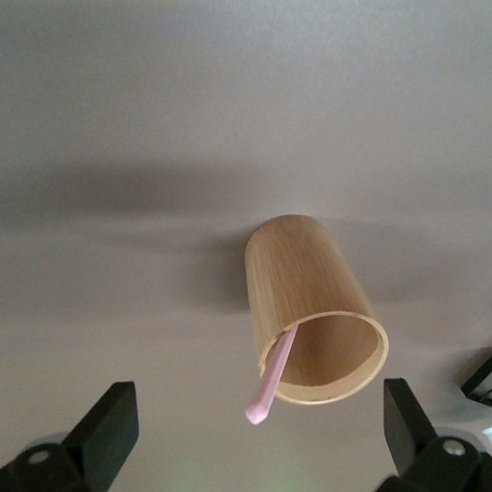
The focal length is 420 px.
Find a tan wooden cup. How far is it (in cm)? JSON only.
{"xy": [307, 297], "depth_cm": 26.2}
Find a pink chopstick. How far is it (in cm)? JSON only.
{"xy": [272, 387], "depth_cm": 19.2}
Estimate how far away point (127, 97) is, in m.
0.28
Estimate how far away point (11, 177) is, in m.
0.29
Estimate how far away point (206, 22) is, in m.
0.27
